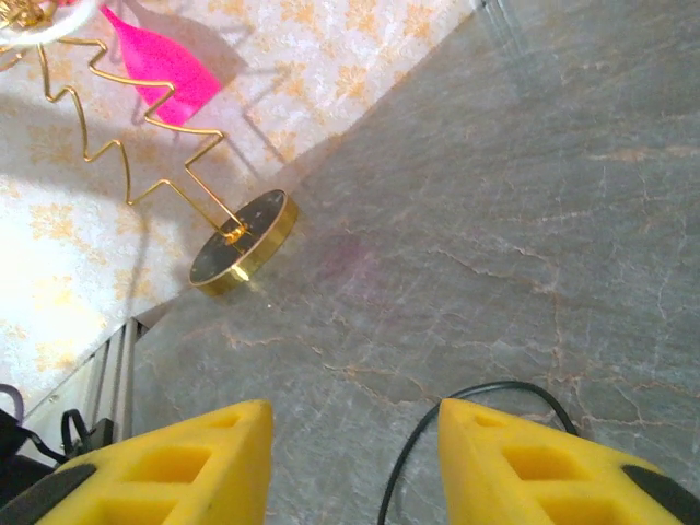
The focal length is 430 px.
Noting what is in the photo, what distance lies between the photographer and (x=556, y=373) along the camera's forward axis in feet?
0.610

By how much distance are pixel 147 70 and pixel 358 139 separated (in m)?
0.250

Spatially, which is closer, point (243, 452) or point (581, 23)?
point (243, 452)

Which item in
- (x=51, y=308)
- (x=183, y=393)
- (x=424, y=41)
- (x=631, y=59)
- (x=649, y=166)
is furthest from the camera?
(x=424, y=41)

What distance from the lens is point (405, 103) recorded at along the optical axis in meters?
0.530

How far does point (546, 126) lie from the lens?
0.315 meters

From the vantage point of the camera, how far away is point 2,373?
22.23 inches

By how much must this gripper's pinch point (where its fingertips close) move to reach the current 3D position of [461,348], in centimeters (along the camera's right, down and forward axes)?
(5.6, 1.2, 13.3)

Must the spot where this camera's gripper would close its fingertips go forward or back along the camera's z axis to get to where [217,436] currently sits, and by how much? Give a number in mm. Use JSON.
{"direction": "back", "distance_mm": 21}

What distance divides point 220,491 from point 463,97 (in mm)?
445

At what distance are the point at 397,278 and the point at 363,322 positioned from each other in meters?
0.039

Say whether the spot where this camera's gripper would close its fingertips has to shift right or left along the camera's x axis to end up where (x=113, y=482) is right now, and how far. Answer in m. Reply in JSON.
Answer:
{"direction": "left", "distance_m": 0.034}

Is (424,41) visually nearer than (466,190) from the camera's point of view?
No

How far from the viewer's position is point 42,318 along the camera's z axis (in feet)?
1.847

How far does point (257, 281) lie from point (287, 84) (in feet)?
1.032

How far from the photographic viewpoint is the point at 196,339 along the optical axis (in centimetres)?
43.0

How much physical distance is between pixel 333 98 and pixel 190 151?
0.218m

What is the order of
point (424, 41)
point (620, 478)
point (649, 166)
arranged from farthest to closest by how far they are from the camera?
point (424, 41) → point (649, 166) → point (620, 478)

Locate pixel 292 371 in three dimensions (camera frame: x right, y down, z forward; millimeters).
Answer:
(-43, 79, 300)

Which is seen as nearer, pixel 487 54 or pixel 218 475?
pixel 218 475

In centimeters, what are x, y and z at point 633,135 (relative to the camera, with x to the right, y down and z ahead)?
(16.8, -7.5, 25.5)

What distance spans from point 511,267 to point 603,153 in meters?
0.096

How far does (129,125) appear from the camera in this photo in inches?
21.10

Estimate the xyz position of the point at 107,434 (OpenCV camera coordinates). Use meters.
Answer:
(-0.227, 0.162, 0.390)

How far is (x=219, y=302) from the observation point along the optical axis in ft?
1.495

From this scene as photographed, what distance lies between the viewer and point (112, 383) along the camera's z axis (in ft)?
1.593

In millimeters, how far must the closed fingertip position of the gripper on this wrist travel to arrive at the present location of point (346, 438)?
152
